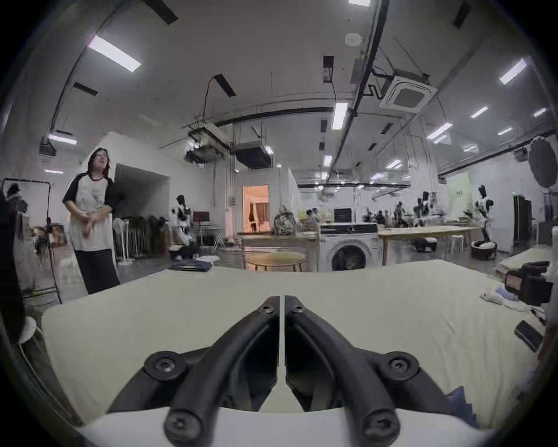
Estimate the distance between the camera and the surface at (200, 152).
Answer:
approx. 501 cm
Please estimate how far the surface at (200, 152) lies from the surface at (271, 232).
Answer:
approx. 481 cm
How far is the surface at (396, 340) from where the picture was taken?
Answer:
approx. 30 cm
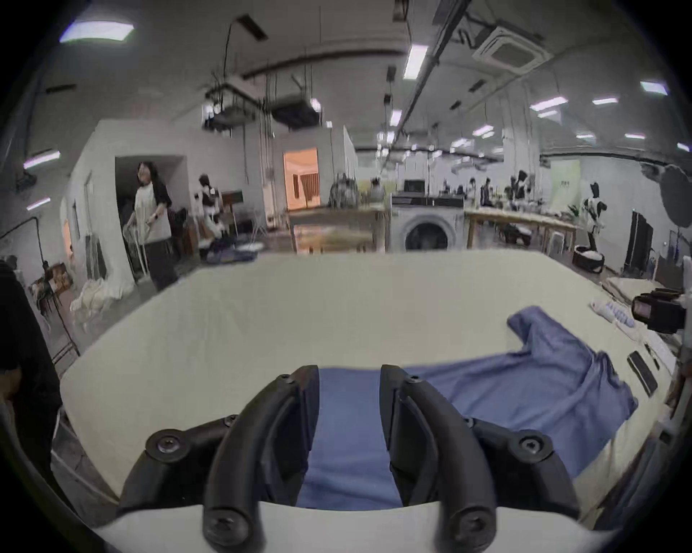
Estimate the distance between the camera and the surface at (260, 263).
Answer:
approx. 92 cm
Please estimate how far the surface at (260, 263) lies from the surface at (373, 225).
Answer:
approx. 108 cm
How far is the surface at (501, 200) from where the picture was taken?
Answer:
approx. 498 cm
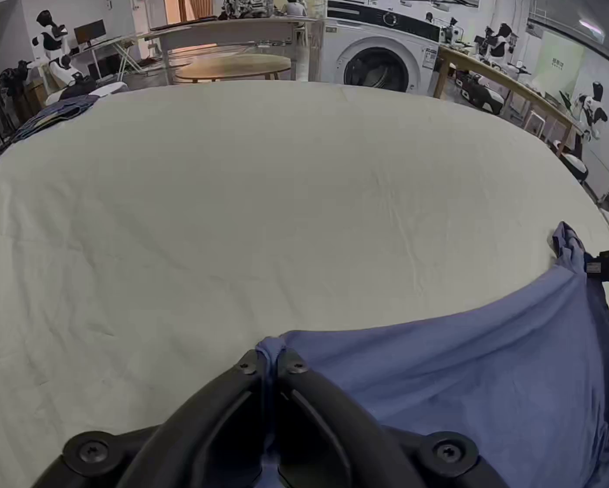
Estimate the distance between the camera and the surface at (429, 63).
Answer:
approx. 94 cm
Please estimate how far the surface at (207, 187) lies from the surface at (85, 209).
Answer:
approx. 17 cm
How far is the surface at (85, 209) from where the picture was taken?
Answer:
approx. 22 cm
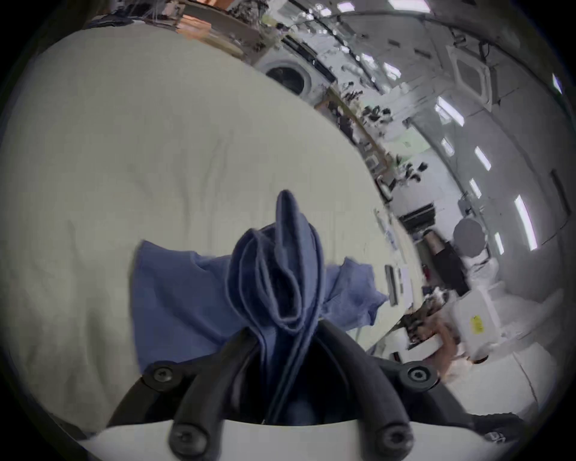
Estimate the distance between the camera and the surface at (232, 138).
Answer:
approx. 27 cm
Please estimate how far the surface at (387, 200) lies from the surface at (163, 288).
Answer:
approx. 452 cm
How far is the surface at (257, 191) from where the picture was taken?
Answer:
approx. 27 cm
